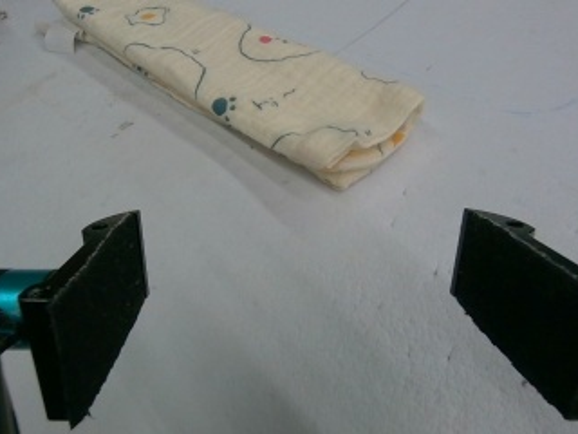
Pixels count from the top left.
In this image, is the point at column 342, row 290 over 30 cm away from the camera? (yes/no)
no
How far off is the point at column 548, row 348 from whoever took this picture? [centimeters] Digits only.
7.7
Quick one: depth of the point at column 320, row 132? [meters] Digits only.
0.173
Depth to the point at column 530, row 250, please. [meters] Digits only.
0.080
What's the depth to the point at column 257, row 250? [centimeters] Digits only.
17.2
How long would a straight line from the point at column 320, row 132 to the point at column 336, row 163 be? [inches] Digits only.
0.6
